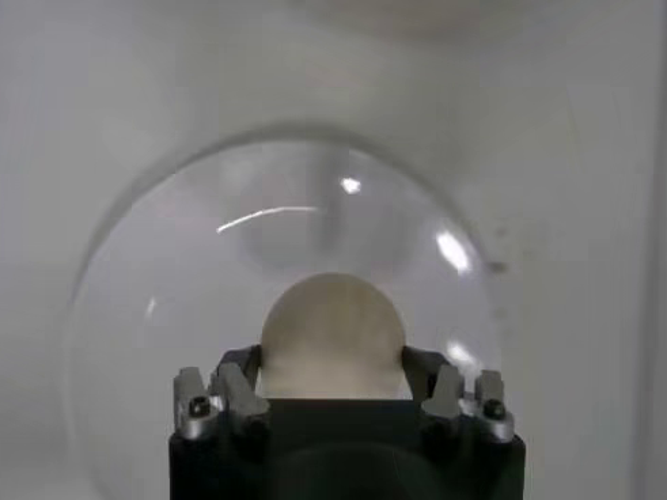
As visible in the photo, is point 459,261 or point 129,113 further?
point 459,261

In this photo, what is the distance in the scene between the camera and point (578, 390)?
0.401 m

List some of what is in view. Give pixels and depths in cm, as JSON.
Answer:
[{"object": "plate", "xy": [131, 340], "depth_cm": 31.0}]

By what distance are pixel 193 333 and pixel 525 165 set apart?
0.307 metres

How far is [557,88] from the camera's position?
398mm

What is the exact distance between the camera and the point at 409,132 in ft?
1.205

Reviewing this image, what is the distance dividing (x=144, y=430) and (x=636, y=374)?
0.425 metres

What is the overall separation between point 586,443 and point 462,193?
0.817 ft

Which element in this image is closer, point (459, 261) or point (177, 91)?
point (177, 91)

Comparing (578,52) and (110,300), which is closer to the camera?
(110,300)

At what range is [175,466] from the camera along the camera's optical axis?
12.9 centimetres

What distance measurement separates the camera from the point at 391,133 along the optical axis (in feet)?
1.194

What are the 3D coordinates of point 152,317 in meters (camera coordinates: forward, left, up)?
(0.315, 0.131, -0.049)

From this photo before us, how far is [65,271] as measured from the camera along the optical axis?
308mm

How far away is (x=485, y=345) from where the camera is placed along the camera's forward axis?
371 mm

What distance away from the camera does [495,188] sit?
0.384 meters

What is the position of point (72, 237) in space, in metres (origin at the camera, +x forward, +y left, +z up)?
(0.310, 0.188, 0.009)

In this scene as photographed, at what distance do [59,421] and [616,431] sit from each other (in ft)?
1.522
